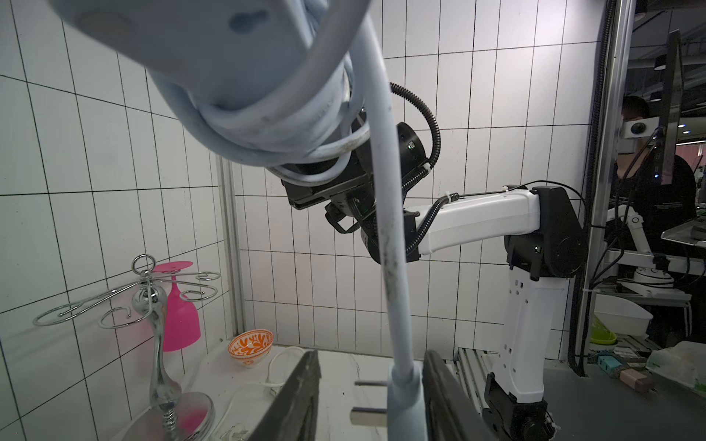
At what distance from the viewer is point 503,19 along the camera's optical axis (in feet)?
1.844

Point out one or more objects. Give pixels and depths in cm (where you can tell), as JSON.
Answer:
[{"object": "pink glass", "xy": [179, 314]}, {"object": "chrome glass rack", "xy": [153, 305]}, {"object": "orange-patterned bowl", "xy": [251, 345], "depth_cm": 70.3}]

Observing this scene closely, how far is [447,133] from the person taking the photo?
62.2 centimetres

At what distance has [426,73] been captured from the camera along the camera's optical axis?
60.8cm

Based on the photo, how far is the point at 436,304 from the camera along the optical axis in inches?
28.54

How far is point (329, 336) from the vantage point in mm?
802

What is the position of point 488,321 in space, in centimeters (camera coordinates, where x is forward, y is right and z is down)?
(70.7, 35.1, 26.6)

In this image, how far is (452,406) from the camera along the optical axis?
67mm

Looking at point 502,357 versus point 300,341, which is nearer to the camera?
point 502,357

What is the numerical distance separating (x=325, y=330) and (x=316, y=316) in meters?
0.053

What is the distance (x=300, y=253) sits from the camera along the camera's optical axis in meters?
0.773

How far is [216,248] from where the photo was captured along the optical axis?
29.92 inches

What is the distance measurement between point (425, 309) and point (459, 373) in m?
0.169

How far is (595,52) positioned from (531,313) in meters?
0.575

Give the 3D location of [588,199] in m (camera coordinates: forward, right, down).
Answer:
(0.570, 0.514, -0.049)

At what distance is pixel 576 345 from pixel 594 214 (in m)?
0.313

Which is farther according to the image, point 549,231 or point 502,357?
point 502,357

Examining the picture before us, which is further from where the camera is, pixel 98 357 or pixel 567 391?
pixel 567 391
